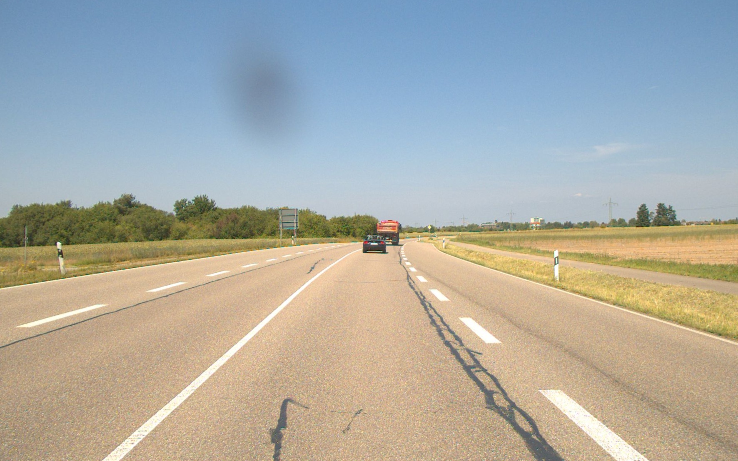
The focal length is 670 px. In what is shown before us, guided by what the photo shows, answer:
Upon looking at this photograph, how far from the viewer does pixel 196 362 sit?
25.9 feet

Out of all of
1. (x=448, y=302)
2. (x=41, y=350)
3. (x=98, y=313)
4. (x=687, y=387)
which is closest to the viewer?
(x=687, y=387)

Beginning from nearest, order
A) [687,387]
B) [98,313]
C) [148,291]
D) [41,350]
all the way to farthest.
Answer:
1. [687,387]
2. [41,350]
3. [98,313]
4. [148,291]

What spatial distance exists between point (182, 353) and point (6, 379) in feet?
6.75

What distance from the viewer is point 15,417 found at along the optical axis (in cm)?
563

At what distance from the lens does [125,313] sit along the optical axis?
12489 millimetres

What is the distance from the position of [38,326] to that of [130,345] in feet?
8.95

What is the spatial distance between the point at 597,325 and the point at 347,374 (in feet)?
19.7

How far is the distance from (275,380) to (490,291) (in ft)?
39.0

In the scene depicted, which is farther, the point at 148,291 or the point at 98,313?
the point at 148,291

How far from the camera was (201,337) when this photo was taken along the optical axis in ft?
32.0

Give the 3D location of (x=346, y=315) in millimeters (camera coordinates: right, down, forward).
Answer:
(-414, 1519, 12536)

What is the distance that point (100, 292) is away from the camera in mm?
16546

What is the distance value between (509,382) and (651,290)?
14.0 meters

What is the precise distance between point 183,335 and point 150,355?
65.3 inches

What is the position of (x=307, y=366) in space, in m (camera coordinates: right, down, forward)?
(-0.71, 1.49, 7.77)

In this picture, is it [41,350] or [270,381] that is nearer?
[270,381]

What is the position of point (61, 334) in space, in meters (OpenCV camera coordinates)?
(-4.51, 1.45, 10.02)

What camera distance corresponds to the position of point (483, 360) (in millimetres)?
8187

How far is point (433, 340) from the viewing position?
9.84m

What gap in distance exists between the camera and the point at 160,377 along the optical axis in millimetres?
7122

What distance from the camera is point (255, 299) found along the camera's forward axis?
15.3m

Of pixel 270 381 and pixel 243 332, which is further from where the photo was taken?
pixel 243 332
